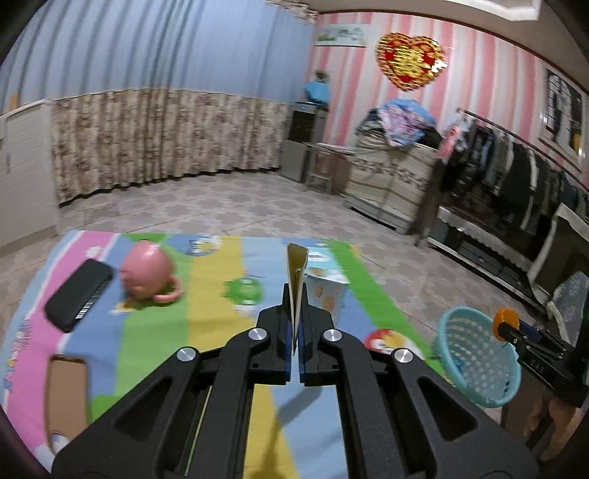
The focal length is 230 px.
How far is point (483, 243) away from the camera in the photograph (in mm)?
1525

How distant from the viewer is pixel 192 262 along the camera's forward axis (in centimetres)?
38.3

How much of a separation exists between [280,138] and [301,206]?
4.282 feet

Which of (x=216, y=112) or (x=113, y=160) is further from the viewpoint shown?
(x=216, y=112)

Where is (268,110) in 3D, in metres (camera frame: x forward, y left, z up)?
(2.543, 0.318, 1.553)

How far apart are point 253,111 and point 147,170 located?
1397 millimetres

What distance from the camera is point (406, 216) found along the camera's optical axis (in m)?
1.941

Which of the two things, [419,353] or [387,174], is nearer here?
[419,353]

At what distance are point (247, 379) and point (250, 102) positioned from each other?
2.827 metres

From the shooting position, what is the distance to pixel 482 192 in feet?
4.657

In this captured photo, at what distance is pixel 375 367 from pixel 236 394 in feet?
0.155

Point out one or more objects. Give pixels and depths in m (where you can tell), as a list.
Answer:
- case [77, 295]
- basket [475, 354]
- mat [206, 324]: 0.280 m
- mug [147, 273]: 0.270 m

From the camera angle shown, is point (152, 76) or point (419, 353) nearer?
point (419, 353)

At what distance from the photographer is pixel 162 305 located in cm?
28.5

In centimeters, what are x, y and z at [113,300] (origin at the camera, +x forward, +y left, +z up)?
(25.7, 27.8, -10.2)

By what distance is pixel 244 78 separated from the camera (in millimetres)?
2111

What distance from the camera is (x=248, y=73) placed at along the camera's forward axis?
2.104 m

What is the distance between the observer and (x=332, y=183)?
2.696 metres
